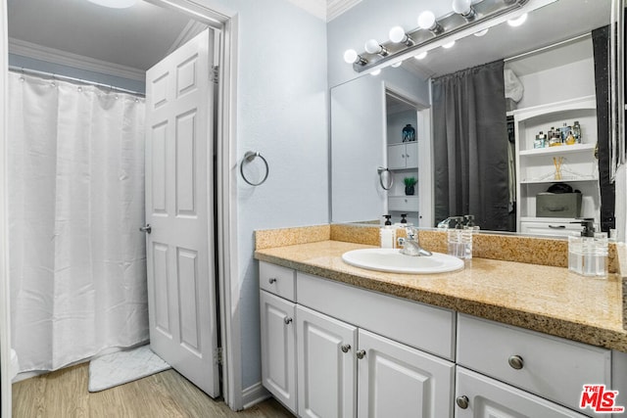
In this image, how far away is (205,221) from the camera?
170cm

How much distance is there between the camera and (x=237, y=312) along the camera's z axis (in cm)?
163

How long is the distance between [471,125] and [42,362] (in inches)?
109

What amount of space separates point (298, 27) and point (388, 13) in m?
0.52

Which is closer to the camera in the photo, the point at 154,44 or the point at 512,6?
the point at 512,6

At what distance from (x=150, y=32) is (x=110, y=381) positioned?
2.35 m

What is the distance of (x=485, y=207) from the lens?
1.43 m

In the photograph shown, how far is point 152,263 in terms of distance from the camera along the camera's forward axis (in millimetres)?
2168

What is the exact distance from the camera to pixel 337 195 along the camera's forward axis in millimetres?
2047

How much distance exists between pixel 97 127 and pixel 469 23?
231cm

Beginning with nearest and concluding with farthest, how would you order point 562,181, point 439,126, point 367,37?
point 562,181
point 439,126
point 367,37

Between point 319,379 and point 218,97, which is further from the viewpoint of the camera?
point 218,97

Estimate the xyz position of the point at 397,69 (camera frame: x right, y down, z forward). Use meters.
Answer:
(0.45, -0.75, 1.75)

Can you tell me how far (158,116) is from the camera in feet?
6.73

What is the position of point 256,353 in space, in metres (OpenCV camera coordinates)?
(-0.30, 0.76, 1.70)

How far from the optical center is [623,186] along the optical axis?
3.37 ft

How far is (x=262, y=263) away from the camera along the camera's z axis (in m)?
1.65

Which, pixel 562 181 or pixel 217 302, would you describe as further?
pixel 217 302

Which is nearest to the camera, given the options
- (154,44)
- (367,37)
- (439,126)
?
(439,126)

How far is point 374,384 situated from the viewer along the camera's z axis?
1108 millimetres

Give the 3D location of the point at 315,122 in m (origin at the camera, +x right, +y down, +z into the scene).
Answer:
(0.02, -0.53, 1.99)

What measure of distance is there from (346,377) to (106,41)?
2834mm

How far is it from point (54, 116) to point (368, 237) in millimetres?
2104
